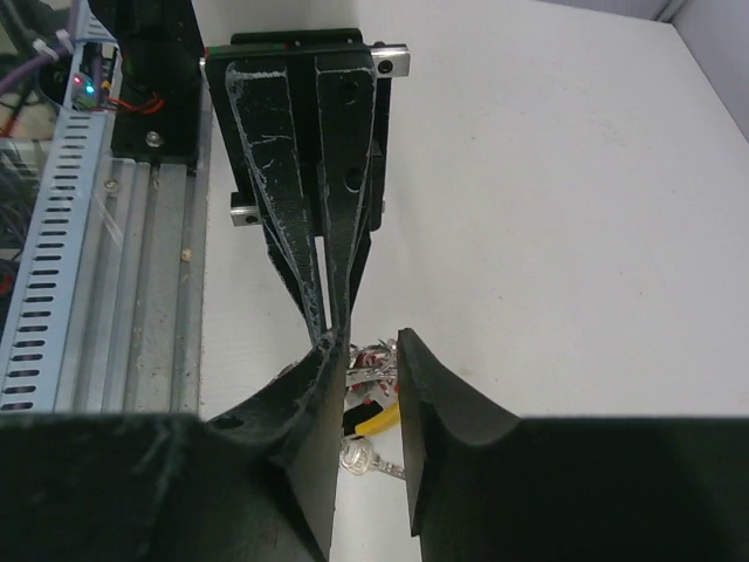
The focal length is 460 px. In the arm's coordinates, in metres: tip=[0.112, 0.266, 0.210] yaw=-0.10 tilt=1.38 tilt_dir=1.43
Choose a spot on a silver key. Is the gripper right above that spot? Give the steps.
Silver key: at (359, 459)
Going straight down, the gripper lands at: (312, 440)
Error right in the image ≈ 0.033 m
Error up in the image ≈ -0.012 m
Image right, in the arm's axes = (cos(yaw), sin(yaw)) = (cos(-0.10), sin(-0.10)) = (0.995, -0.100)
Image up, in the arm's axes = (-sin(yaw), cos(yaw)) = (0.100, 0.995)
Move = error right * image right + error up * image up = 0.033 * (0.995, -0.100) + (-0.012) * (0.100, 0.995) = (0.032, -0.015) m
Target = tip + move = (0.112, 0.266) + (0.032, -0.015) = (0.144, 0.251) m
Distance to move = sqrt(0.032^2 + (-0.015)^2) = 0.035 m
Lined up (within 0.02 m)? 0.035 >= 0.02, so no
